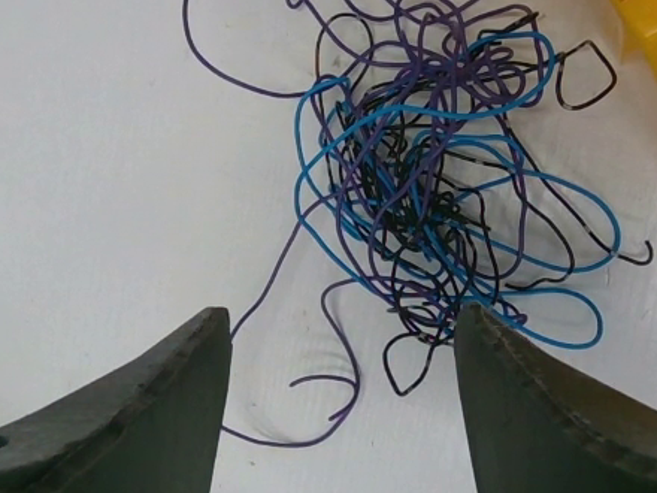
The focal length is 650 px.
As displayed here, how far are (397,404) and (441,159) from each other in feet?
0.35

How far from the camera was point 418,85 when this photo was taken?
9.88 inches

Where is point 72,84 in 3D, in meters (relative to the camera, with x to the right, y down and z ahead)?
(-0.135, -0.086, 0.343)

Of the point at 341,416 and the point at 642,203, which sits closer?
the point at 642,203

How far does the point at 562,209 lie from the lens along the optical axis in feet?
0.82

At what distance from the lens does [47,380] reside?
36.7 cm

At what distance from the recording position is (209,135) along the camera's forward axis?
31.1cm

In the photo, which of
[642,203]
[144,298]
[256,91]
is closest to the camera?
[642,203]

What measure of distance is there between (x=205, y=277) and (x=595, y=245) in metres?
0.18

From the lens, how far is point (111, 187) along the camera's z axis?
1.106 ft

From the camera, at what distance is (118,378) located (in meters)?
0.10

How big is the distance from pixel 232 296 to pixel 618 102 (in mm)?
190

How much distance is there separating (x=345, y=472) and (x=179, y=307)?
114mm

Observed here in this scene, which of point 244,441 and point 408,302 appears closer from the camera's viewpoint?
point 408,302

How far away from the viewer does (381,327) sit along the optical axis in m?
0.28

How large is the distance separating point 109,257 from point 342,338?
0.14 m

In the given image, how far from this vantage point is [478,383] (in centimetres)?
12.3

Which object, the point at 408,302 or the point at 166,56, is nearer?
the point at 408,302

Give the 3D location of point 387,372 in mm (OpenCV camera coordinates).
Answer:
(26, 55, 284)

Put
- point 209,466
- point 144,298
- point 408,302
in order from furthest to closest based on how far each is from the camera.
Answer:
point 144,298 > point 408,302 > point 209,466

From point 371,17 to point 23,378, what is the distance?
27.9cm

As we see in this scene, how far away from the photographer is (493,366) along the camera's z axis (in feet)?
0.36

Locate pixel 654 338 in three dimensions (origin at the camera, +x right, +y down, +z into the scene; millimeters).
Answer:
(123, 35, 239)
